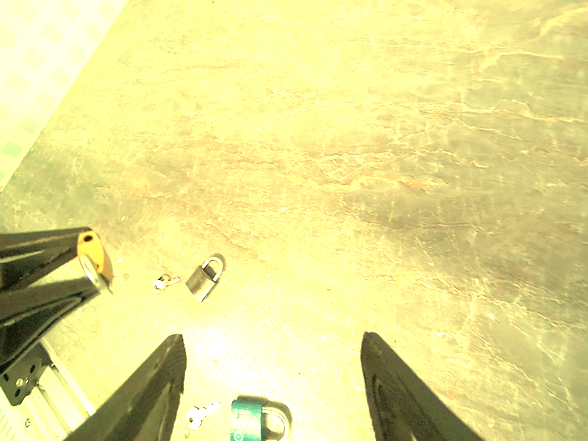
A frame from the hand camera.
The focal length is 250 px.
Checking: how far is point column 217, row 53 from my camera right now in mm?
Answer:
395 mm
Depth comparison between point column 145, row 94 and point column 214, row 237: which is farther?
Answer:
point column 145, row 94
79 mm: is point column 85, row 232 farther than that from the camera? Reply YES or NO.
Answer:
YES
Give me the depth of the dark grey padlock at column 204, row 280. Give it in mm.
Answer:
302 mm
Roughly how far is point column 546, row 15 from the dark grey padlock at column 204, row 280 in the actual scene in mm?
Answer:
498 mm
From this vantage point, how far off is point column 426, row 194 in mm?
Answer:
288 mm
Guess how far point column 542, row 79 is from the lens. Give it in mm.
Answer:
290 mm
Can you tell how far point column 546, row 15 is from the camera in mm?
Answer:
304 mm
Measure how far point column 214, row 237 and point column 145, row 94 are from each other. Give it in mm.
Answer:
290 mm
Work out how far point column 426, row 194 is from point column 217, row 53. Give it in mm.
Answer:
376 mm
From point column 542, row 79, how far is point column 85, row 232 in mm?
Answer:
447 mm
